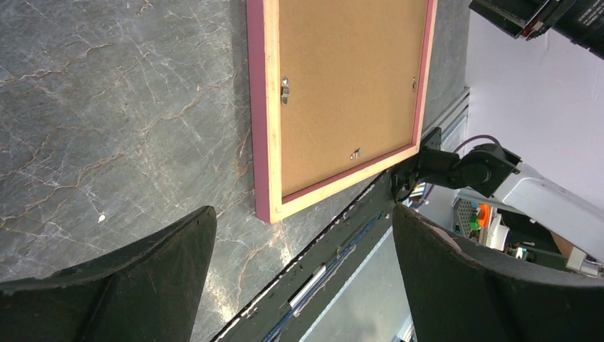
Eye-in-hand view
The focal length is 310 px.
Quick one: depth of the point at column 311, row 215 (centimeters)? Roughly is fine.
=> 36 cm.
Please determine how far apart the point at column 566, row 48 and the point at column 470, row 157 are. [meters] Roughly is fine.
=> 0.34 m.
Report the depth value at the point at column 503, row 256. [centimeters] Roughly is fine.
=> 8 cm.
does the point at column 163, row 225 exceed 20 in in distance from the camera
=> No.
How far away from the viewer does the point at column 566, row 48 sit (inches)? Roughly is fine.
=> 23 in.
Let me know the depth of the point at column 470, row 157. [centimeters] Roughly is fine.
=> 48 cm.
